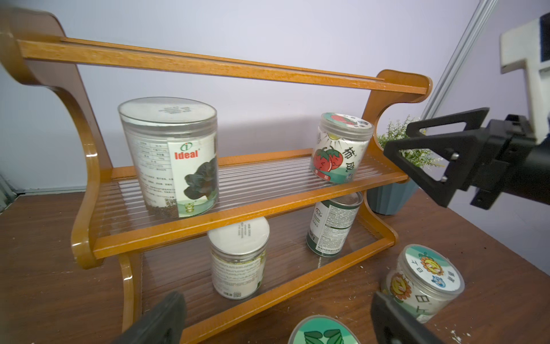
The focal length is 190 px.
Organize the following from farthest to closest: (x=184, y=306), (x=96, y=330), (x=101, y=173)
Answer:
(x=96, y=330), (x=101, y=173), (x=184, y=306)

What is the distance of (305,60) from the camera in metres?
0.488

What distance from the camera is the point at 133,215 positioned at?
206 millimetres

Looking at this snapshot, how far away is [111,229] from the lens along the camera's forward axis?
18.8 centimetres

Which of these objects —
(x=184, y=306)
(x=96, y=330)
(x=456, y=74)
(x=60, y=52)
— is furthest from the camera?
(x=456, y=74)

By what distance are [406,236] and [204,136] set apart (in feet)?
1.687

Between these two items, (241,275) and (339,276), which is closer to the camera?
(241,275)

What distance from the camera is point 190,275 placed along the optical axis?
0.318 m

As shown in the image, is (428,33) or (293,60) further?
(428,33)

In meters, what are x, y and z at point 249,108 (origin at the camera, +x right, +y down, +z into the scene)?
(-0.066, -0.189, 0.502)

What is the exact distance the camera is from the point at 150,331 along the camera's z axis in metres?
0.066

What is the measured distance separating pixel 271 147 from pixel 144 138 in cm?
43.6

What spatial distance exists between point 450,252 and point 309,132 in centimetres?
45.4

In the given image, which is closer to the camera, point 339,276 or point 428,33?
point 339,276

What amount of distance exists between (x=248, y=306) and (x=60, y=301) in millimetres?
267

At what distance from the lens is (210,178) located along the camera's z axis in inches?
8.26

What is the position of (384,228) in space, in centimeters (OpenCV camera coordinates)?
(24.7, 8.9, 43.6)

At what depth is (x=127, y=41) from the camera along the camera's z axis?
365mm

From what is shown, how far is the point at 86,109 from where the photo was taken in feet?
0.661

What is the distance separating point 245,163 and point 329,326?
24.4 centimetres

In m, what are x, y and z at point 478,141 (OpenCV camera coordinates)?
(0.160, -0.033, 0.151)

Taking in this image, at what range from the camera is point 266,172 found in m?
0.319

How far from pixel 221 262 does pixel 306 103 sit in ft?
1.518
